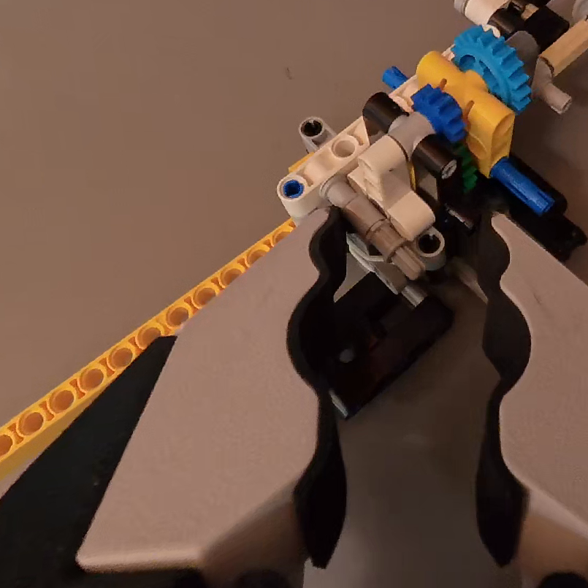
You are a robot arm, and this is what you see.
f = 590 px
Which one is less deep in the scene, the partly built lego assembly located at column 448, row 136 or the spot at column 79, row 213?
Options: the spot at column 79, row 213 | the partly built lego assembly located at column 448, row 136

the partly built lego assembly located at column 448, row 136

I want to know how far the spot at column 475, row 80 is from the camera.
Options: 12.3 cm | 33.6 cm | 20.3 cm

12.3 cm

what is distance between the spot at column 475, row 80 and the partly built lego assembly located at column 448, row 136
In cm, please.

1.5 cm

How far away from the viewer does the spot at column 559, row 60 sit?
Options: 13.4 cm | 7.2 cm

13.4 cm

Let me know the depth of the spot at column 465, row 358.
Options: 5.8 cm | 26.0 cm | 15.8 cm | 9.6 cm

15.8 cm

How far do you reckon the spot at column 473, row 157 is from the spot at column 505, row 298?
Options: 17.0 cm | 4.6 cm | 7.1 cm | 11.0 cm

4.6 cm

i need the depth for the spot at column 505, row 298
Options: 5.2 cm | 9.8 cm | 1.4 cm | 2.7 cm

9.8 cm

